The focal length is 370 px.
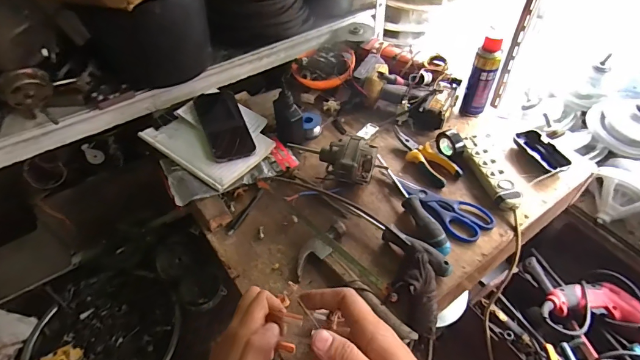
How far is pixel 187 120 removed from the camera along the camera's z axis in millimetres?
709

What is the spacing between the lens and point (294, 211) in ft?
2.031

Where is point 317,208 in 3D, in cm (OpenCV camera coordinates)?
(-0.4, 4.9, 63.5)

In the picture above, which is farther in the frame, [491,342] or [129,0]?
[491,342]

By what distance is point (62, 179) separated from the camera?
817 millimetres

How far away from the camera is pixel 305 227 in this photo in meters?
0.600

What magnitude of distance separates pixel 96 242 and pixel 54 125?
0.326 metres

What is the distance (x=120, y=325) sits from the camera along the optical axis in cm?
74.0

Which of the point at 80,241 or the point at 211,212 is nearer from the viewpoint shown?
the point at 211,212

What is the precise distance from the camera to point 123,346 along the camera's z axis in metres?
0.707

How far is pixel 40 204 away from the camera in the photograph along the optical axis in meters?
0.750

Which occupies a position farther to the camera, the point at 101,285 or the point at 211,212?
the point at 101,285

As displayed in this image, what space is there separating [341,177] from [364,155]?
5.7cm

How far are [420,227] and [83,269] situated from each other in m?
0.817

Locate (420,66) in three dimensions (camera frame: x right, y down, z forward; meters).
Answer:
(0.224, -0.253, 0.818)

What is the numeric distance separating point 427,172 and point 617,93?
0.467m

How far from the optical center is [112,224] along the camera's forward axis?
0.872m

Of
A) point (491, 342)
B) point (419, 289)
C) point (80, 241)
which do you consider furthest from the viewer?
point (80, 241)

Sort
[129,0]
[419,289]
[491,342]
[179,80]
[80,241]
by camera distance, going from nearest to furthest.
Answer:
[419,289] < [129,0] < [491,342] < [179,80] < [80,241]

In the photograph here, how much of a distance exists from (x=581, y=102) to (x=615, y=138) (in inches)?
6.50

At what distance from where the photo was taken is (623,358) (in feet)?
2.061

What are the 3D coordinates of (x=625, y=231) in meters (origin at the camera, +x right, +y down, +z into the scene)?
(0.653, 0.110, 0.783)

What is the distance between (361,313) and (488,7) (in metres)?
1.008
